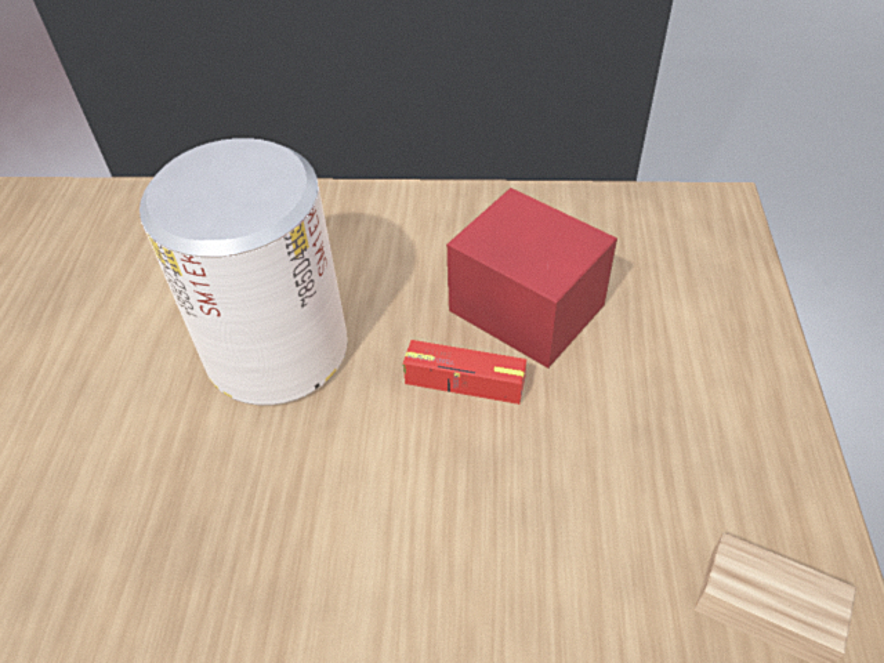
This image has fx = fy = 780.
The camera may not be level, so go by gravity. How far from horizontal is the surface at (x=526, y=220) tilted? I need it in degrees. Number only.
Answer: 0
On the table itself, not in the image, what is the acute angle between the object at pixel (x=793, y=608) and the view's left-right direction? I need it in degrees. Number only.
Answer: 27
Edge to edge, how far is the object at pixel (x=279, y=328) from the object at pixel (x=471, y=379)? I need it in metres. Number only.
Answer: 0.034
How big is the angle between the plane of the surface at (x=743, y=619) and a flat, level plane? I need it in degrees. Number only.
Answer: 90
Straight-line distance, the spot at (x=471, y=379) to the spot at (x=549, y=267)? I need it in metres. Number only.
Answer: 0.065
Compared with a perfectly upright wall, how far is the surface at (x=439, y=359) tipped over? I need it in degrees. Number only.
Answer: 89
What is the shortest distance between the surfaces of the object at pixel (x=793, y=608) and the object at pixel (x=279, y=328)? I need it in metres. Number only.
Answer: 0.194
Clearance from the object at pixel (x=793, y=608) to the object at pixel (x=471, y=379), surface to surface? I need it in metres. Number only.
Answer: 0.108
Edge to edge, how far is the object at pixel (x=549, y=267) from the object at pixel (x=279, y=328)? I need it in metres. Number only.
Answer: 0.056
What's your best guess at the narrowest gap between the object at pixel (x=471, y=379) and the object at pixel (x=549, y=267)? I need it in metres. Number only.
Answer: 0.013
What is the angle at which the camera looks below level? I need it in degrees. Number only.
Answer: 50
